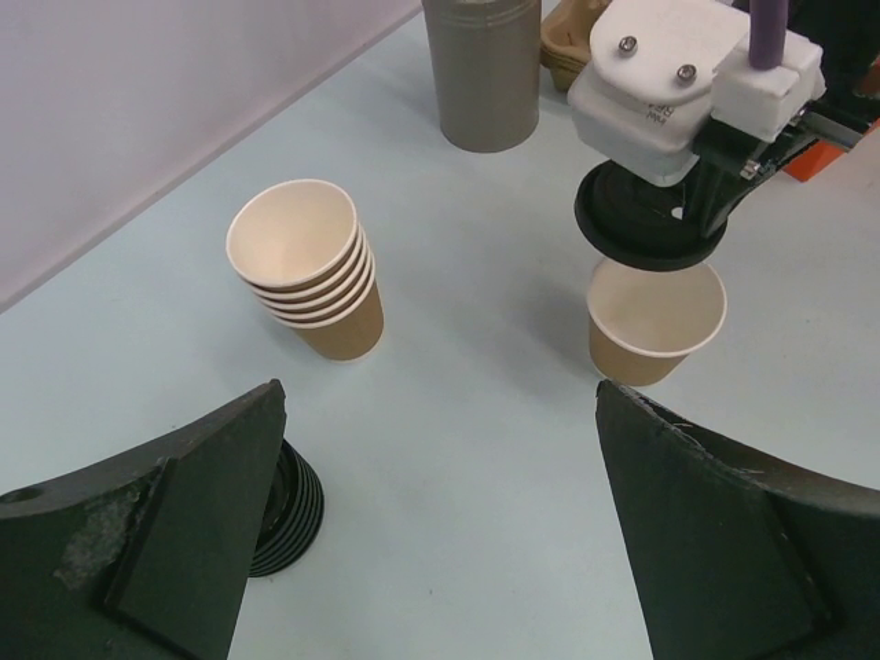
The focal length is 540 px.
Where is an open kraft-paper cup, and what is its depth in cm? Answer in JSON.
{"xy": [656, 323], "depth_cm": 42.8}
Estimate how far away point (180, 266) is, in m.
0.526
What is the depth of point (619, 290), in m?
0.404
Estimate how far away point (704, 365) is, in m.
0.415
